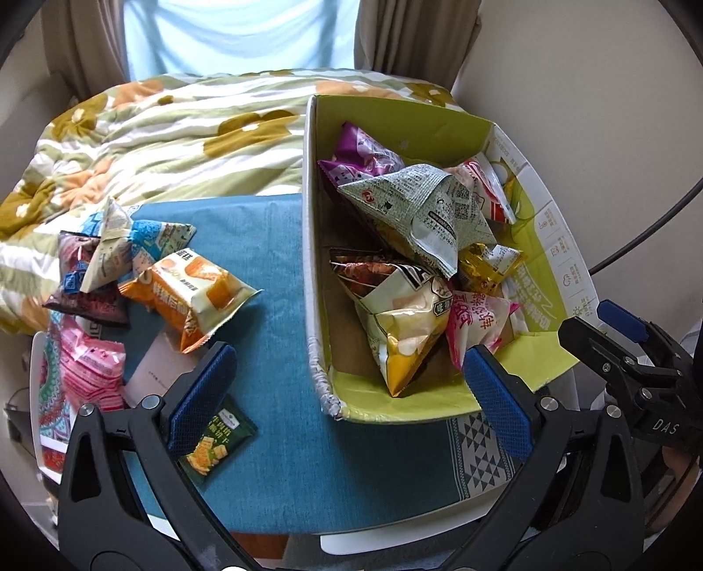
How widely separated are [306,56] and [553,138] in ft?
4.128

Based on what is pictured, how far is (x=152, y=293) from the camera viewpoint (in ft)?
0.684

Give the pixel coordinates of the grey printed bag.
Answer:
[418,211]

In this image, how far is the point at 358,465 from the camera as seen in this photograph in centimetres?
20.2

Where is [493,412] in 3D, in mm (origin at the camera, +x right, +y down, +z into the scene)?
(55, 54, 82)

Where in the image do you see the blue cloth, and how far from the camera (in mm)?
[273, 316], 270 mm

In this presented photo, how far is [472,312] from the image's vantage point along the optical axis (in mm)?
211

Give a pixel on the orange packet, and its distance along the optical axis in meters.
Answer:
[189,290], 0.208 meters

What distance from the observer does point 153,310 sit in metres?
0.251

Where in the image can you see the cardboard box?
(317, 246)

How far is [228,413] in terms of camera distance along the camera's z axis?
0.697ft

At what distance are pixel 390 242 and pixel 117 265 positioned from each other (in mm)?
276

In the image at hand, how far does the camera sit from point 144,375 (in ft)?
0.614

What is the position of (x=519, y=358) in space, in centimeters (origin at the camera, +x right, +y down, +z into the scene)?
(16.8, 8.7, 21.8)

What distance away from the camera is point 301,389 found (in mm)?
236

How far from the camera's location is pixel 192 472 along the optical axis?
0.564 ft

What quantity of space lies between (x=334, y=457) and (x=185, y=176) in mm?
715

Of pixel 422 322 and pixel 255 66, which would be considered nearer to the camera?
pixel 422 322

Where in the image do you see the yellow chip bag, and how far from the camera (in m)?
(409, 325), 0.192 m

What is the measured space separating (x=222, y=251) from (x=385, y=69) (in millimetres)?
1356

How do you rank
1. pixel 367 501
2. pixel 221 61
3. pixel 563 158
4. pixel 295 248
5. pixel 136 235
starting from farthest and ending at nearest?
pixel 221 61, pixel 563 158, pixel 295 248, pixel 136 235, pixel 367 501

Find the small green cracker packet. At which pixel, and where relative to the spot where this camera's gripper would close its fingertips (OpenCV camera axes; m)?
(215, 444), offset (-0.125, 0.129, 0.063)

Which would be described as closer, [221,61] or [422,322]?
[422,322]
